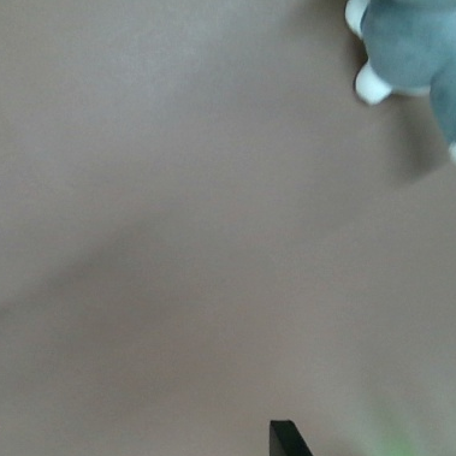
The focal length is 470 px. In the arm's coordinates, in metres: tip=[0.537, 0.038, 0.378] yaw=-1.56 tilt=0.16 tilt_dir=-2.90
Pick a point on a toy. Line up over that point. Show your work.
Toy: pixel (418, 23)
Spot straight below the gripper: (137, 220)
Offset right in the picture ≈ 0.251 m
Offset up in the picture ≈ 0.190 m
Picture right, in the arm's axes = (cos(yaw), sin(yaw)) = (cos(-1.56), sin(-1.56)) = (0.011, -1.000)
Picture up, in the arm's axes = (-sin(yaw), cos(yaw)) = (1.000, 0.011)
Move = offset right · picture right + offset up · picture up = 0.251 · (0.011, -1.000) + 0.190 · (1.000, 0.011) = (0.193, -0.249) m
Target = tip + move = (0.537, 0.038) + (0.193, -0.249) = (0.730, -0.211) m
Length of the move = √(0.193² + (-0.249)²) = 0.315 m
Already lined up (within 0.02 m)? 0.315 ≥ 0.02, so no
